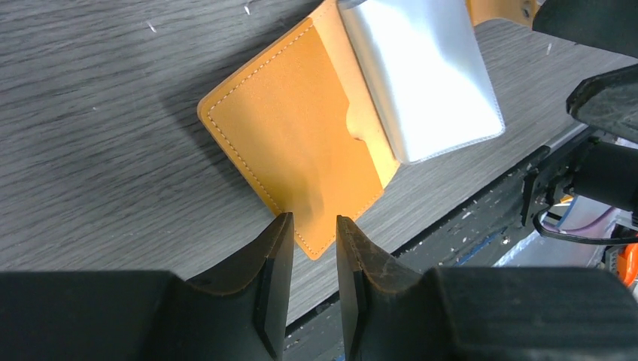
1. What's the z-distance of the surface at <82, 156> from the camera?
110 mm
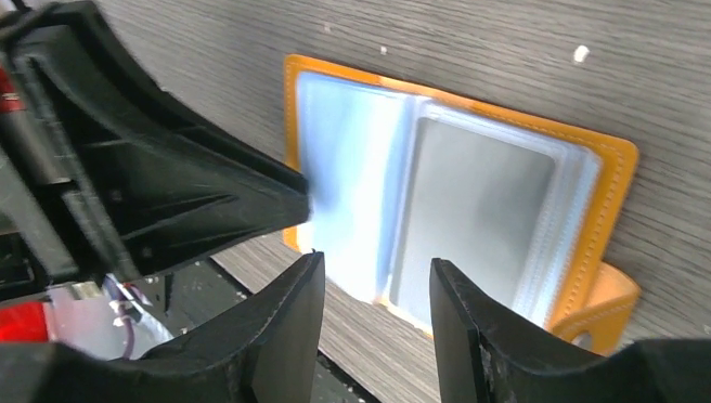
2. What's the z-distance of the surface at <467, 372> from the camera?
80 mm
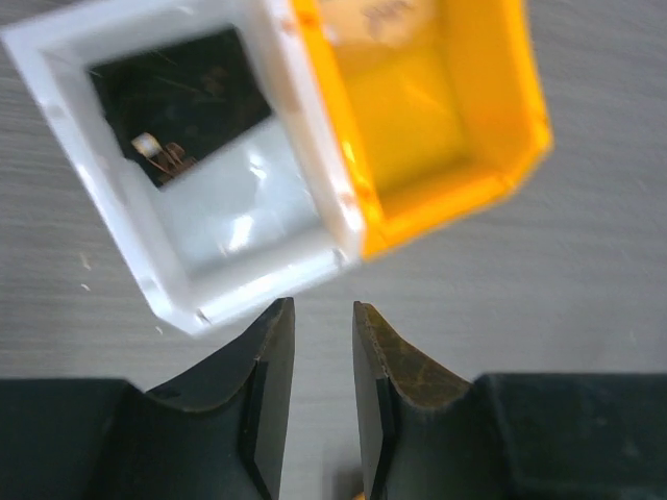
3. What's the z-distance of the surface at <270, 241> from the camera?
316 mm
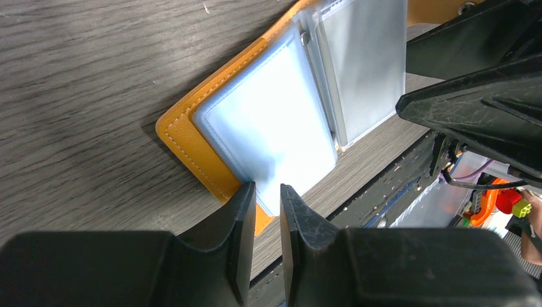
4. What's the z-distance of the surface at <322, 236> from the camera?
75 mm
